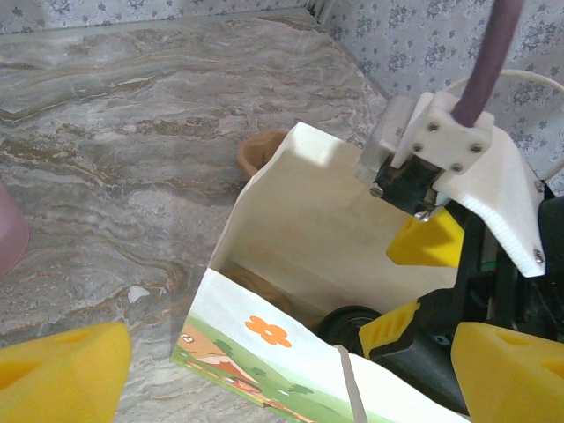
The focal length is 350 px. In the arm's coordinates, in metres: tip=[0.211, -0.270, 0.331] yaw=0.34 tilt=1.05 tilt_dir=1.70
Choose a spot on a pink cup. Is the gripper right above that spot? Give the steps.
Pink cup: at (14, 229)
Going straight down, the gripper lands at: (186, 407)
Gap right in the picture ≈ -0.191 m
Gap up in the picture ≈ 0.145 m
Picture right, in the arm's axes = (cos(yaw), sin(yaw)) = (cos(0.34), sin(0.34)) = (0.943, 0.333)
Picture up, in the arm's axes = (-sin(yaw), cos(yaw)) = (-0.333, 0.943)
Move = gap right * picture right + gap up * picture up = -0.191 * (0.943, 0.333) + 0.145 * (-0.333, 0.943) = (-0.228, 0.073) m
Goal = tip + move = (0.211, -0.270) + (-0.228, 0.073) = (-0.017, -0.197) m
Distance to move = sqrt((-0.228)^2 + 0.073^2) = 0.239 m
Lined up (within 0.02 m)? 0.239 >= 0.02, so no
